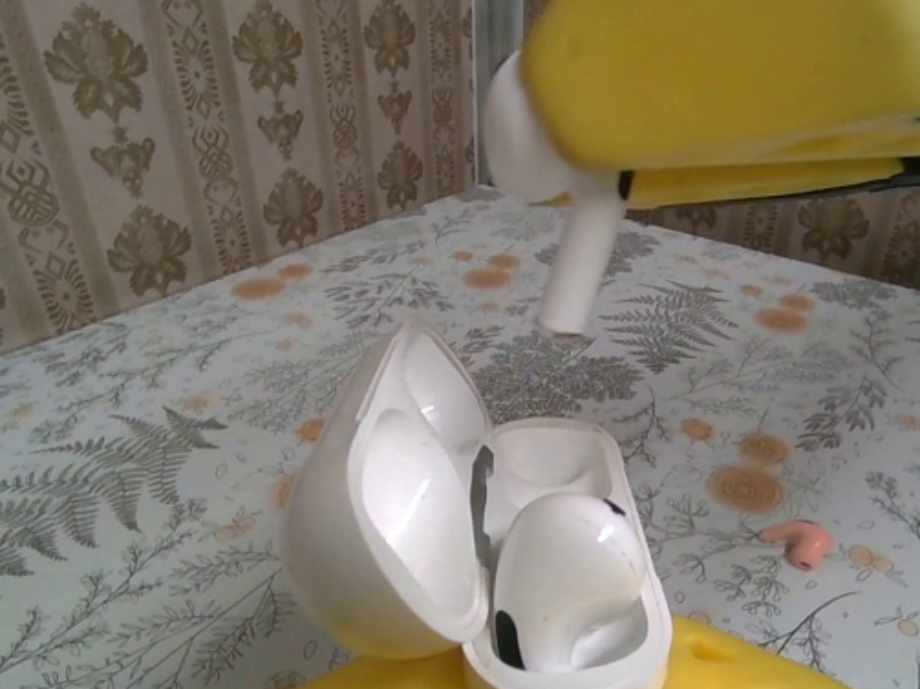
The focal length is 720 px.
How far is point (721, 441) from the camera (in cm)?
41.2
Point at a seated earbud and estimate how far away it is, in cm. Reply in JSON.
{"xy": [569, 572], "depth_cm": 6.8}
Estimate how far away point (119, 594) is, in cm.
30.0
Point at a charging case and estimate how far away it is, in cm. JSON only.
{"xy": [410, 490], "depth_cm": 7.1}
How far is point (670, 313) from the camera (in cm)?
55.3
